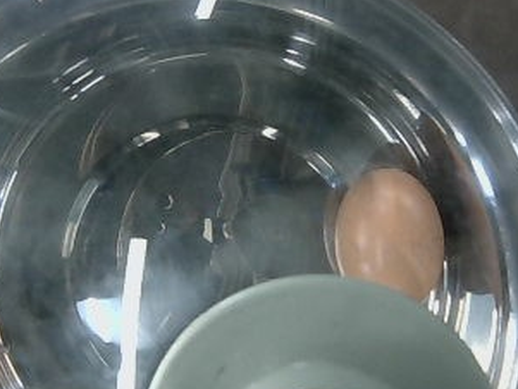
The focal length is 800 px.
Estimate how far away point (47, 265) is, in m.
0.226
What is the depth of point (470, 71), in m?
0.230
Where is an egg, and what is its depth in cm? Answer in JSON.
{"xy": [391, 240], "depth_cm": 26.9}
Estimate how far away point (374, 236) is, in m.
0.267
